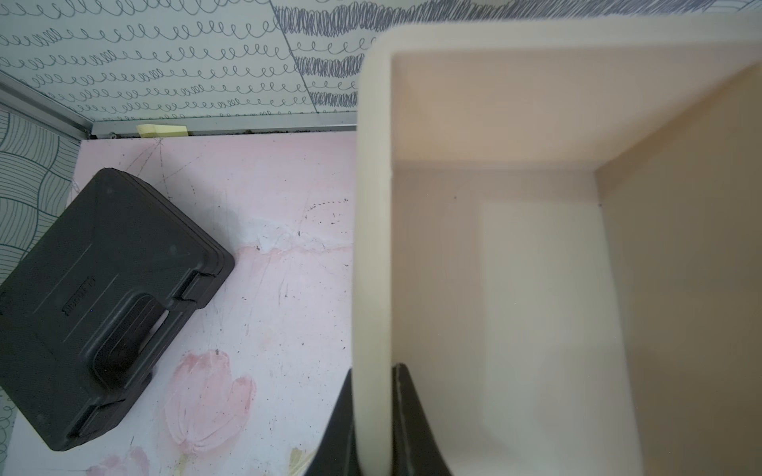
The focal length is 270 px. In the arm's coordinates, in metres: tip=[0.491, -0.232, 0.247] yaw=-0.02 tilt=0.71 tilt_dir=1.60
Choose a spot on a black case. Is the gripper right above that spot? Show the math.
Black case: pixel (123, 261)
Going straight down, the gripper lands at: (376, 383)
Error right in the picture ≈ -0.285 m
Error up in the picture ≈ 0.065 m
Picture right, in the arm's axes = (cos(yaw), sin(yaw)) = (cos(-0.02), sin(-0.02)) = (1.000, -0.020)
Picture up, in the arm's axes = (-sin(yaw), cos(yaw)) = (0.020, 1.000)
Move = error right × picture right + error up × picture up = -0.285 × (1.000, -0.020) + 0.065 × (0.020, 1.000) = (-0.284, 0.071) m
Target = tip + move = (0.491, -0.232) + (-0.284, 0.071) = (0.207, -0.161) m
Length of the move = √((-0.284)² + 0.071²) = 0.293 m
Lined up (within 0.02 m)? 0.293 ≥ 0.02, so no
